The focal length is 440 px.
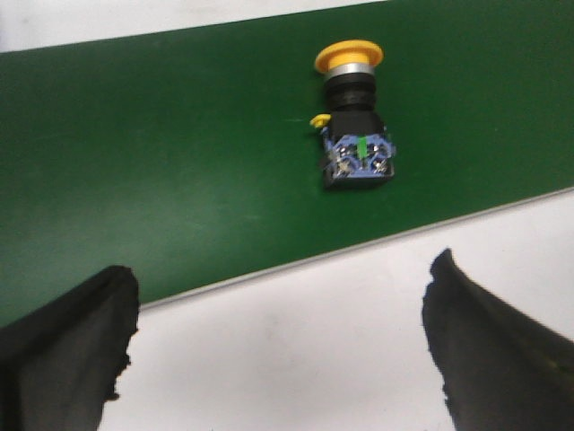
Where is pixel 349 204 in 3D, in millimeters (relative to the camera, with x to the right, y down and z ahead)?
(37, 5, 263)

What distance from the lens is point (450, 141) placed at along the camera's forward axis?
285 millimetres

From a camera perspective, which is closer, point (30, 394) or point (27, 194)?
point (30, 394)

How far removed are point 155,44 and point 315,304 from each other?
7.95 inches

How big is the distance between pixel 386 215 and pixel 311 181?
4.9cm

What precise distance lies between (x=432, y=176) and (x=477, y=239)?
3.69 inches

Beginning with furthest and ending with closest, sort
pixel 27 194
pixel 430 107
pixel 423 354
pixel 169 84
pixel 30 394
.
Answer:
1. pixel 423 354
2. pixel 430 107
3. pixel 169 84
4. pixel 27 194
5. pixel 30 394

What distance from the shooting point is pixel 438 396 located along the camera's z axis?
31.1 centimetres

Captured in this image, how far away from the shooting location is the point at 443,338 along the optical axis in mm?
96

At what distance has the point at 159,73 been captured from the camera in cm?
26.1

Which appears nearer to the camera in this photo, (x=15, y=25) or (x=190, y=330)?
(x=190, y=330)

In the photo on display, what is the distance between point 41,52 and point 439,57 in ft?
0.81

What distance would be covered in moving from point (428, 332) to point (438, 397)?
0.25m

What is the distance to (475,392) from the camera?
8.3 centimetres

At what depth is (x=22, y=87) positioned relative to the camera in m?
0.25

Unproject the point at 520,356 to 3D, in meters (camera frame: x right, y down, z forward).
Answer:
(0.038, 0.026, 0.072)

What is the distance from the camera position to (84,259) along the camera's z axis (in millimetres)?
231

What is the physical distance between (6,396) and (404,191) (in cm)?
24.0

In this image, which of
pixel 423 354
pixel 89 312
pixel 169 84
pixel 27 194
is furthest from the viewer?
pixel 423 354

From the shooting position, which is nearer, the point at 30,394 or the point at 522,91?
the point at 30,394

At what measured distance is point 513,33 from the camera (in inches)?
12.17

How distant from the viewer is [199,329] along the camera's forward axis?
0.976 ft

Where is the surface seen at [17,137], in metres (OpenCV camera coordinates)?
(-0.146, -0.031, 0.240)
